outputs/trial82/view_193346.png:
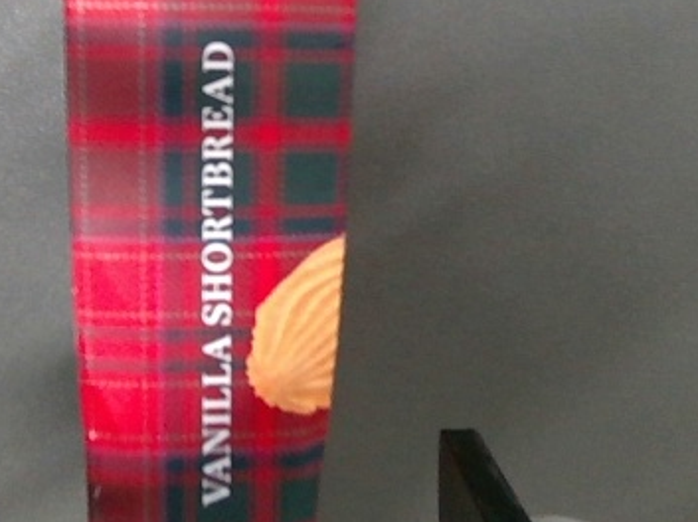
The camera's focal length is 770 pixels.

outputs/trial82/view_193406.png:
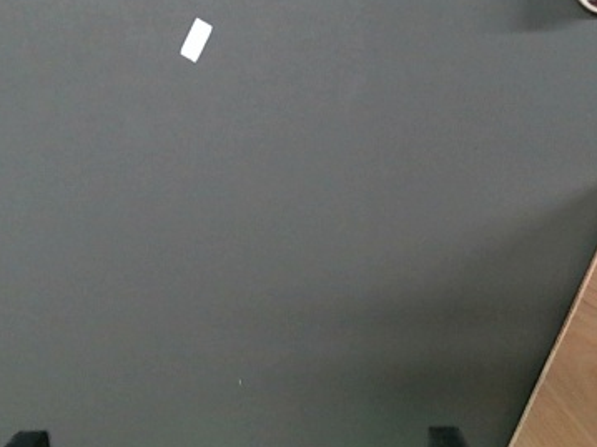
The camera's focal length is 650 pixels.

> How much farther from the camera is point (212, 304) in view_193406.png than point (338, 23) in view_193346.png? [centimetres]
56.1cm
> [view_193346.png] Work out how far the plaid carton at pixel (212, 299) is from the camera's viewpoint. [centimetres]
11.1cm
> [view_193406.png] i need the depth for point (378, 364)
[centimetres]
68.5cm
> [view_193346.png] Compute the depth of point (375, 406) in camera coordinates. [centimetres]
23.1cm
